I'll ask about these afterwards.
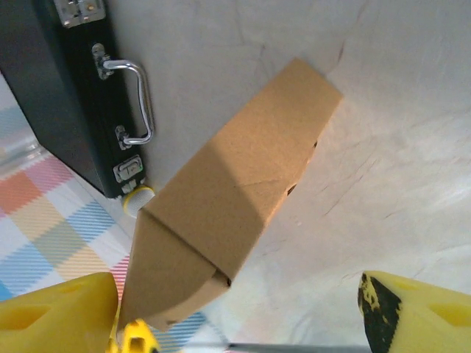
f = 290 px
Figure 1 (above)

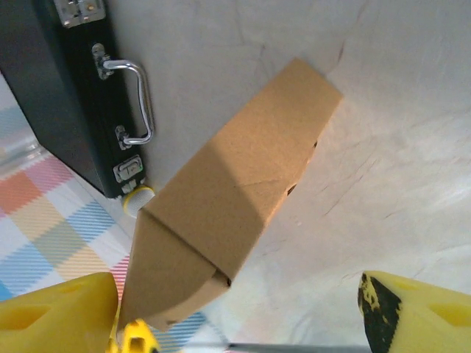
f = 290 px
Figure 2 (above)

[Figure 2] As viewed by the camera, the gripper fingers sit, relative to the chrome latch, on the right.
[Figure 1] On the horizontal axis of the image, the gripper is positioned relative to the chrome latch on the right.
